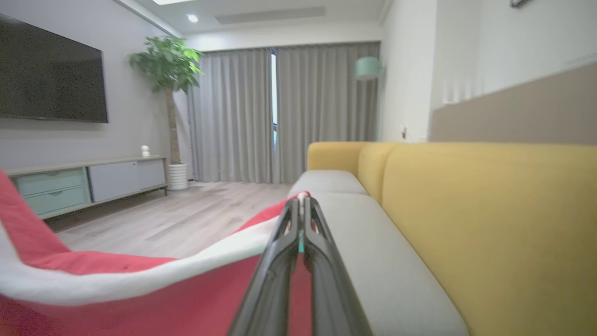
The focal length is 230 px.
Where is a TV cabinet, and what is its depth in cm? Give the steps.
Location: (83, 182)
Opposite edges: (85, 161), (89, 206)
Apparent size = sqrt((89 - 85)^2 + (206 - 161)^2) = 45 px
Real size ≈ 37.3 cm
Depth = focal length * real size / apparent size = 230 * 37.3 / 45 = 190.6 cm
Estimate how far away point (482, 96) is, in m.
0.97
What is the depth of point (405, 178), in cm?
99.6
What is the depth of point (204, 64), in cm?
348.8
